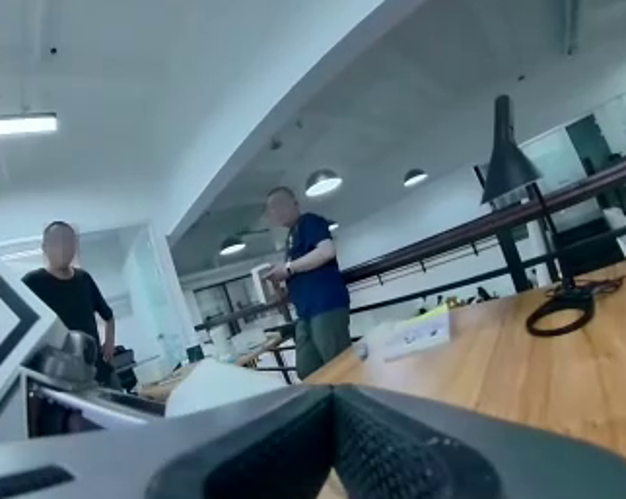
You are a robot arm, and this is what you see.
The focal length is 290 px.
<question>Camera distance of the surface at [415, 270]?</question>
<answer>738 cm</answer>
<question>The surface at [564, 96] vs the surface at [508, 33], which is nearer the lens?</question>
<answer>The surface at [508, 33]</answer>
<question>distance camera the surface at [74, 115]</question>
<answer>263 cm</answer>
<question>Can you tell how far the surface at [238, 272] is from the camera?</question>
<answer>629 cm</answer>
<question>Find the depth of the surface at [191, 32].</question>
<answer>235 cm</answer>
